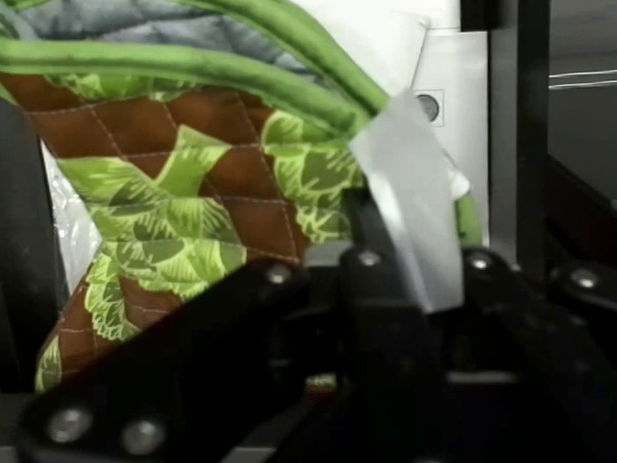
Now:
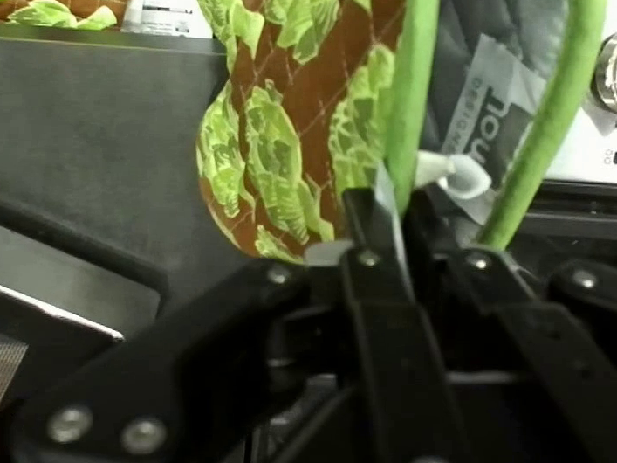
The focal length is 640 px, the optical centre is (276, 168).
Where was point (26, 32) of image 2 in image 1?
hidden
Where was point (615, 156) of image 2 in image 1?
out of view
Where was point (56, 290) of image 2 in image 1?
out of view
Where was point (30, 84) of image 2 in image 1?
out of view
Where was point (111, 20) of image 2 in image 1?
hidden
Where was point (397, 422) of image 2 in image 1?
on the gripper
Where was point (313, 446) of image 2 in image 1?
on the gripper
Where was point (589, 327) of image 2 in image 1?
on the gripper
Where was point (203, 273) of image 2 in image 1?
out of view
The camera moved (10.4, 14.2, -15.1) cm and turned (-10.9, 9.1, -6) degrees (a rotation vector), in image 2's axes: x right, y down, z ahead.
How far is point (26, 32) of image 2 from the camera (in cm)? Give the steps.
Match in image 1: hidden, so can't triangulate
Estimated depth ≈ 42.6 cm
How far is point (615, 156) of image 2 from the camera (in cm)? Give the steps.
Match in image 1: out of view, so can't triangulate
Estimated depth ≈ 36.8 cm
